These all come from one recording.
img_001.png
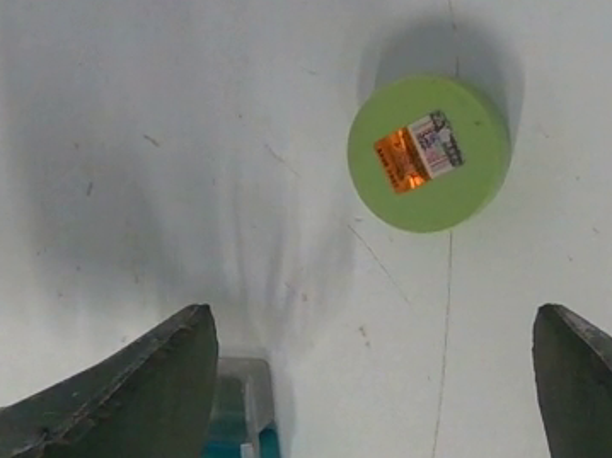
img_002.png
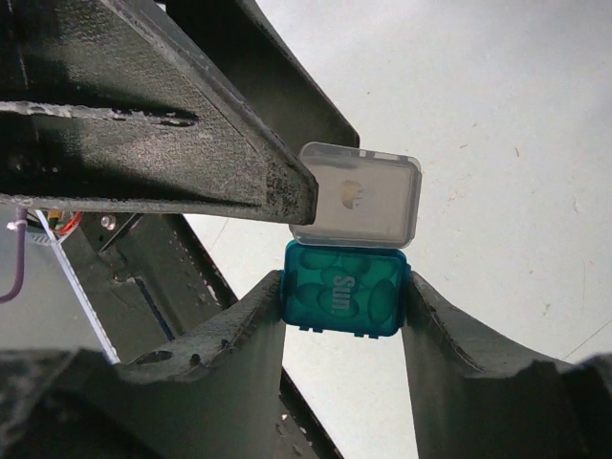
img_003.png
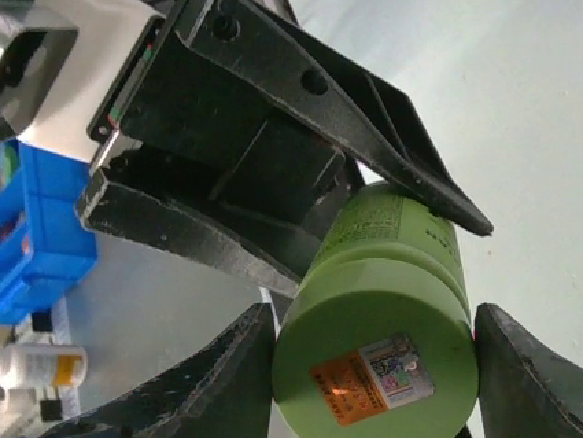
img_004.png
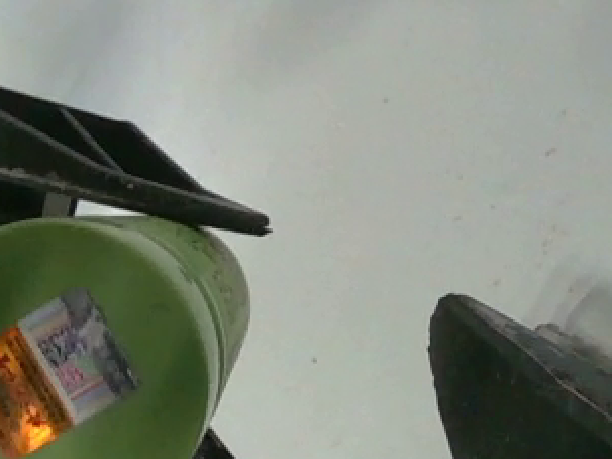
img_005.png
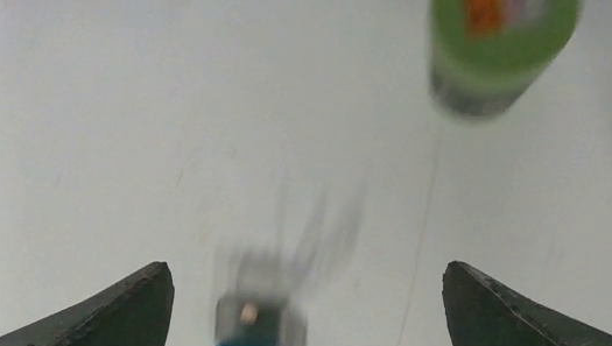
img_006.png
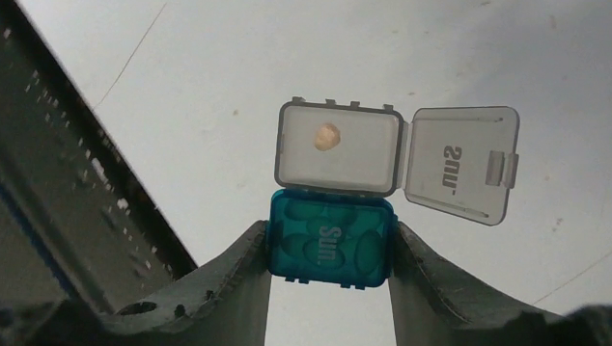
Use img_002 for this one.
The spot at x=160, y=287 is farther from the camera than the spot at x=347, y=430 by 8.4 centimeters.
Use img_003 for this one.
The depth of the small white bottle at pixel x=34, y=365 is 70.7 centimeters.
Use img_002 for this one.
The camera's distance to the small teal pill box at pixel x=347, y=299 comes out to 12.7 centimeters.
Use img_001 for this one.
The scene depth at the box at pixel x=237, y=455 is 27.0 centimeters.
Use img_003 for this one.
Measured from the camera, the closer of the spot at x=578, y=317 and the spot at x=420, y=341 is the spot at x=420, y=341.
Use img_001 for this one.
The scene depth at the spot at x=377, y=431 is 26.8 centimeters.
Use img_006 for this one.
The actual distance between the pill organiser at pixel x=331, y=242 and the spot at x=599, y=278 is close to 18.2 centimeters.
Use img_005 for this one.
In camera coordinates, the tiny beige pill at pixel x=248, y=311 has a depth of 29.4 centimeters.
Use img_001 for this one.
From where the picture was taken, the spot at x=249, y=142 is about 26.9 centimeters away.
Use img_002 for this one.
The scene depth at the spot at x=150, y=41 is 9.9 centimeters.
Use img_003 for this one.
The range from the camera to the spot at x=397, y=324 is 12.7 centimeters.
